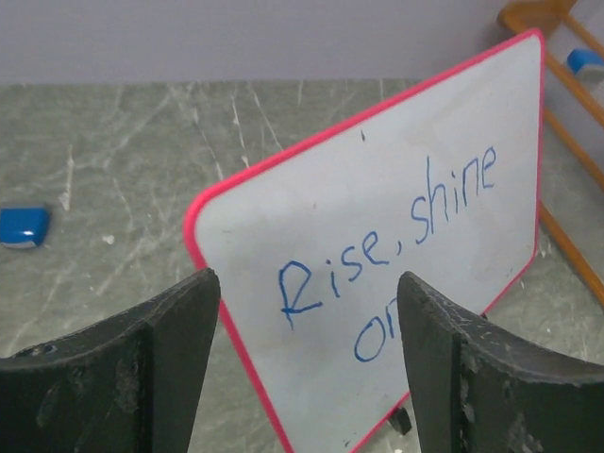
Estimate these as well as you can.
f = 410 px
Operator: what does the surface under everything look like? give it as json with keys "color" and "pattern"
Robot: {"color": "grey", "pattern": "marbled with light veins"}
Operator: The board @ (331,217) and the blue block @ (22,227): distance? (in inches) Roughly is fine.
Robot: 14 inches
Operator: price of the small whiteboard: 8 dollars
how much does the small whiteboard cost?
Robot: 8 dollars
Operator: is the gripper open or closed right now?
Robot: it's open
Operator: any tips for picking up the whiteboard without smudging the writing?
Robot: hold it by the edges
